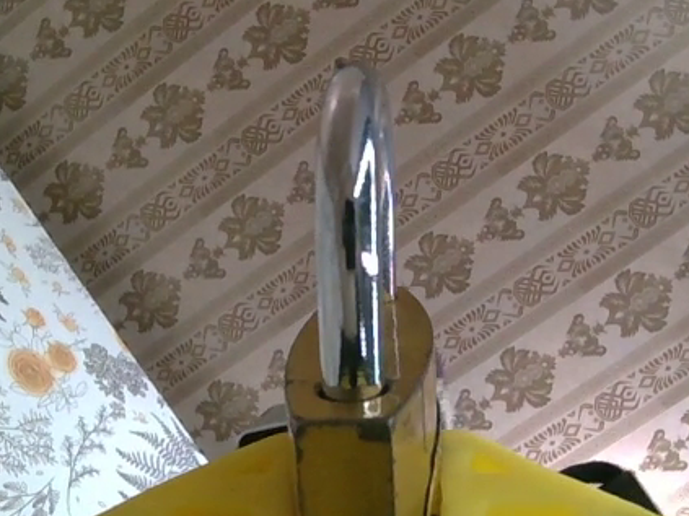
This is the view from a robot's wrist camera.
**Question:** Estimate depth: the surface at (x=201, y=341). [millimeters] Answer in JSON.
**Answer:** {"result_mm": 672}

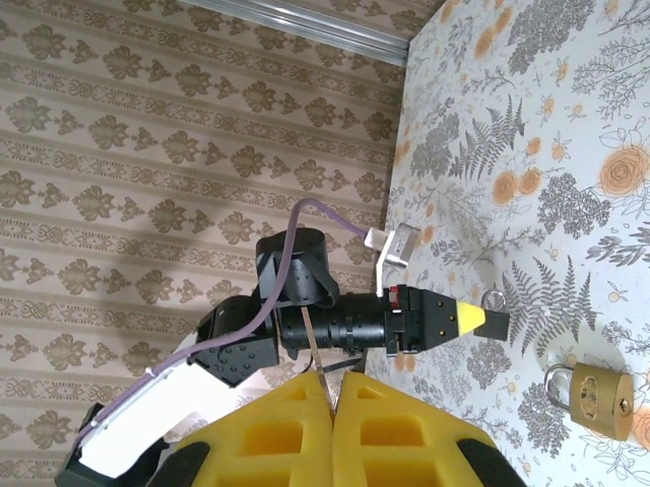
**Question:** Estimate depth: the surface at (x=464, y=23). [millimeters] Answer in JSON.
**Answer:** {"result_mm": 625}

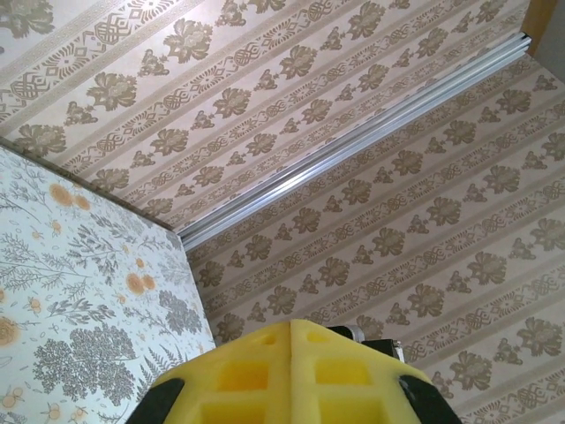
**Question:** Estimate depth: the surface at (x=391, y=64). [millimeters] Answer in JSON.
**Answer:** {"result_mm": 701}

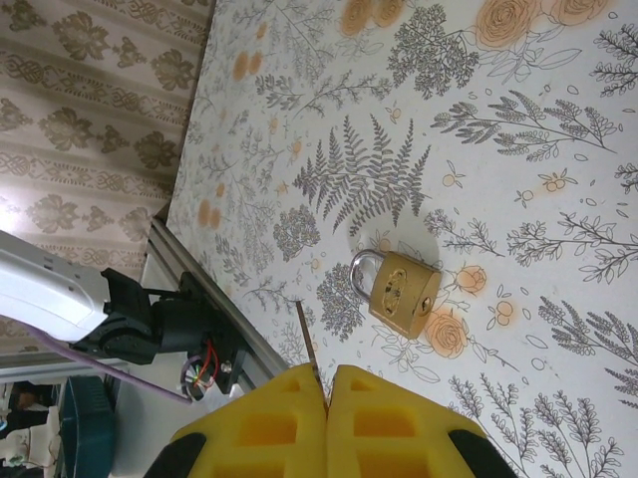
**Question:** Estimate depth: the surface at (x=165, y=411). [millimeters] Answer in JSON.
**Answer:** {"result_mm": 586}

